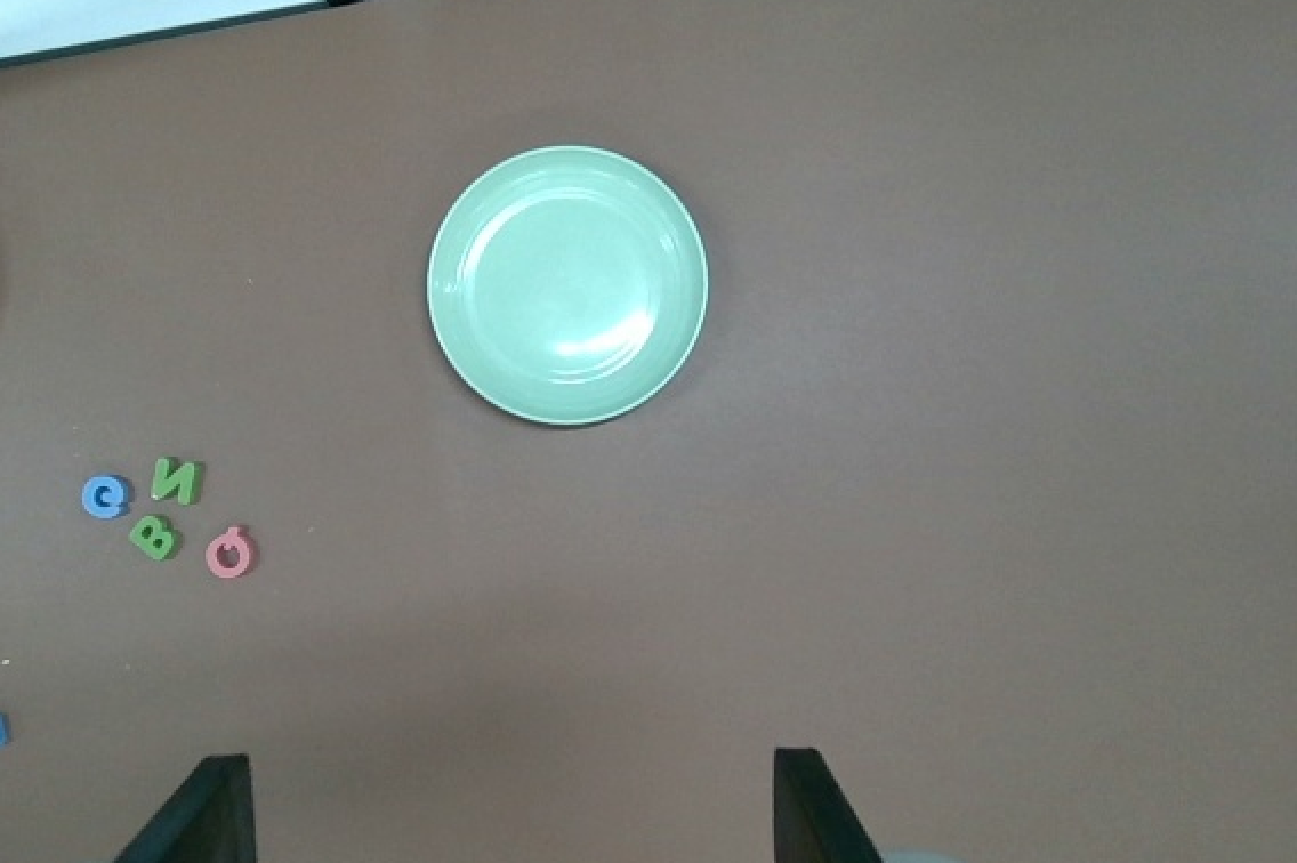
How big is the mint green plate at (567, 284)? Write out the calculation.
Real span ≈ 20.0 cm
Edges: (425, 286), (709, 286)
Span in pixels = 709 - 425 = 284 px
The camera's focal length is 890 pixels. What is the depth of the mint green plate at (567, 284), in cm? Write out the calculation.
Depth = focal length * real span / span in pixels = 890 * 20.0 / 284 = 62.7 cm
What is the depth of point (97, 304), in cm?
66.1
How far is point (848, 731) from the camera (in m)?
0.63
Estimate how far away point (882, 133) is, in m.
0.64
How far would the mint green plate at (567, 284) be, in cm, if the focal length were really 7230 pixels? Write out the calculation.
Depth = focal length * real span / span in pixels = 7230 * 20.0 / 284 = 509.2 cm
